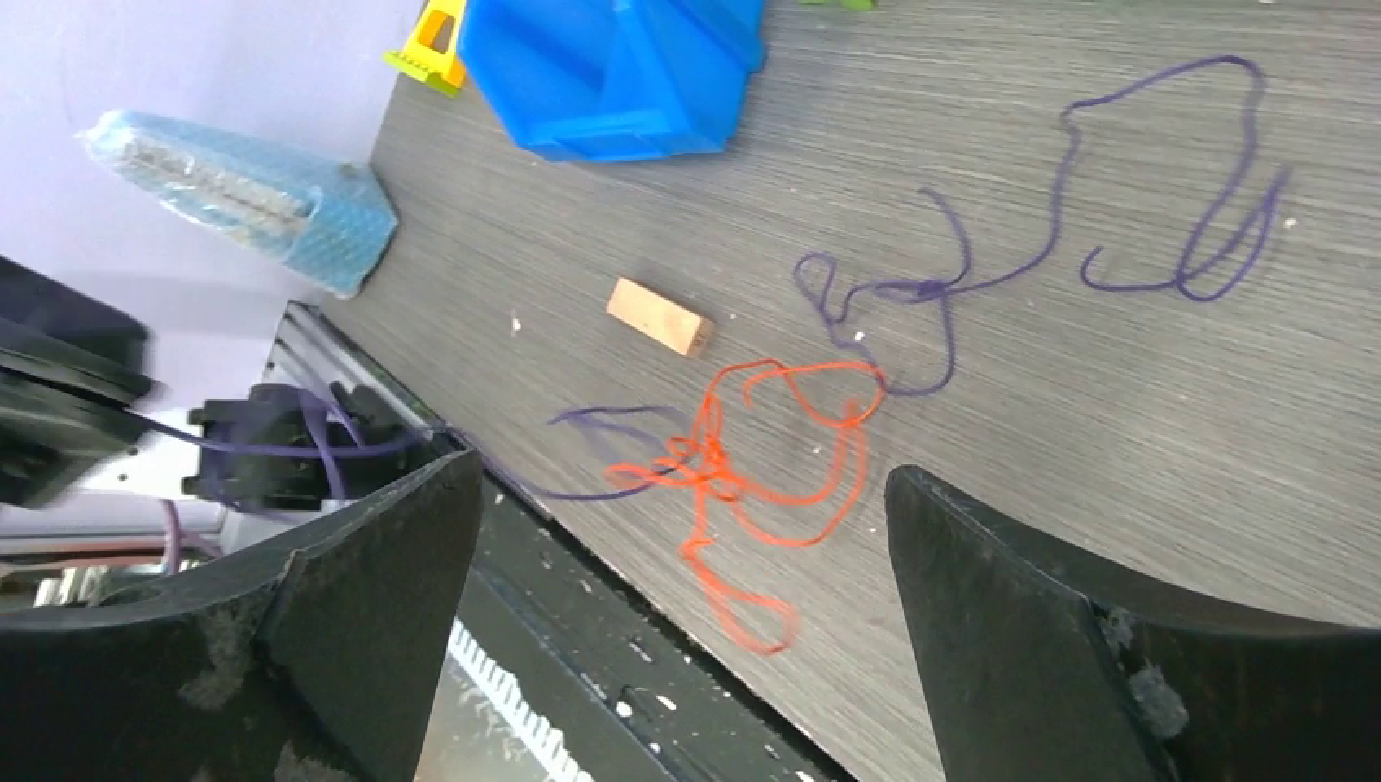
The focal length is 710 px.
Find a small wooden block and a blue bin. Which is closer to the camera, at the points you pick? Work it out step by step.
Small wooden block: at (683, 329), depth ≈ 41.3 cm
Blue bin: at (611, 77), depth ≈ 50.0 cm
Comparison: 41.3 < 50.0
Closer to the camera: small wooden block
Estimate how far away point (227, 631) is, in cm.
6.9
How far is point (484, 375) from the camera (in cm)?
54.8
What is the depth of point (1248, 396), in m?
0.261
